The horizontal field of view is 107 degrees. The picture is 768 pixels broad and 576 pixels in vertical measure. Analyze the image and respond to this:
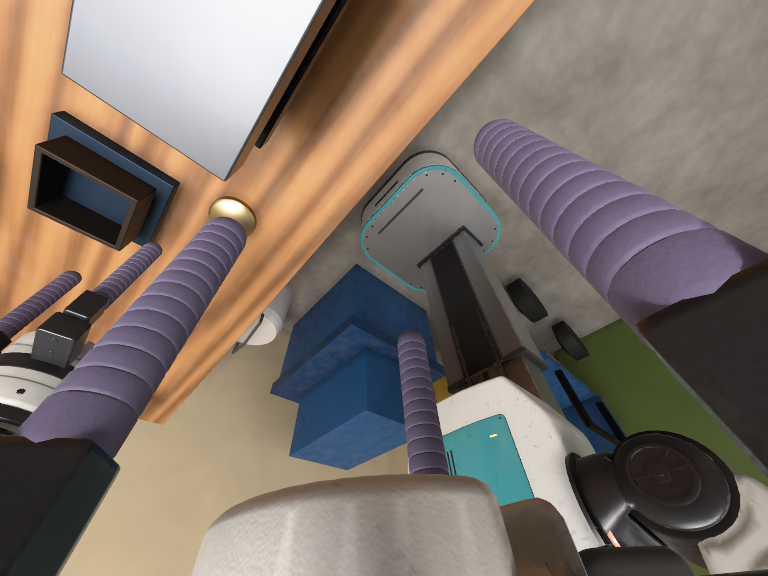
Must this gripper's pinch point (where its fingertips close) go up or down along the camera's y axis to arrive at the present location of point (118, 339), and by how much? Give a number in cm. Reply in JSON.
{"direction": "down", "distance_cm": 3.1}

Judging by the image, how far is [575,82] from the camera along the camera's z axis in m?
1.071

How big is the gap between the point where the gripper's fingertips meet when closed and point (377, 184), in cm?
123.9

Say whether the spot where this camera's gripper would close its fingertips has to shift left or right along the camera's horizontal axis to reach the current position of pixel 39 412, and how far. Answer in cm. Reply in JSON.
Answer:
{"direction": "left", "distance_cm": 6.3}

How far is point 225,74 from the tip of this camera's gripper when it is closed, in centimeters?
17.1

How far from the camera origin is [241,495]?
4.017 feet

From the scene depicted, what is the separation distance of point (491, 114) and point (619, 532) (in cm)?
127.2

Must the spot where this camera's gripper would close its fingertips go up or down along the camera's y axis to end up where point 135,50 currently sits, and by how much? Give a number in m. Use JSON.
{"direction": "up", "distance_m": 0.134}

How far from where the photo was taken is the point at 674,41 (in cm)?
100.4

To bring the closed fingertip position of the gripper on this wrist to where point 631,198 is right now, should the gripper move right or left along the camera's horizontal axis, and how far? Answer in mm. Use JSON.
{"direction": "right", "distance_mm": 45}

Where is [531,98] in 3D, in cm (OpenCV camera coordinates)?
(57.2, -73.5, 109.9)

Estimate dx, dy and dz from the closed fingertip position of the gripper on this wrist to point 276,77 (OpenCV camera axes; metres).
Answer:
(-0.070, -0.125, 0.054)

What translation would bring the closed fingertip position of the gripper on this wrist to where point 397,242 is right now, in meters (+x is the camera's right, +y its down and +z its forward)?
(0.061, -0.173, 1.055)

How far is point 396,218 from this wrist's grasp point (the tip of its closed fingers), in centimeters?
101.8

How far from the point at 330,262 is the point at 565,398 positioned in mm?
1562

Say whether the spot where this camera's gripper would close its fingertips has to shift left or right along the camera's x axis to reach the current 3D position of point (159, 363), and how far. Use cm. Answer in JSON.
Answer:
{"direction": "left", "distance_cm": 5.4}

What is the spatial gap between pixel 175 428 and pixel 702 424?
253.7 cm

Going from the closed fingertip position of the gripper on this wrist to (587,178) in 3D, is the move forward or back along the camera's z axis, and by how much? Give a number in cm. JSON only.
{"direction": "back", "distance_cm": 8.4}

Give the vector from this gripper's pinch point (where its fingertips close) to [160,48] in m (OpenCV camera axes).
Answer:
(-0.140, -0.135, 0.042)

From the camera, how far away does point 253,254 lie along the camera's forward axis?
0.513 meters
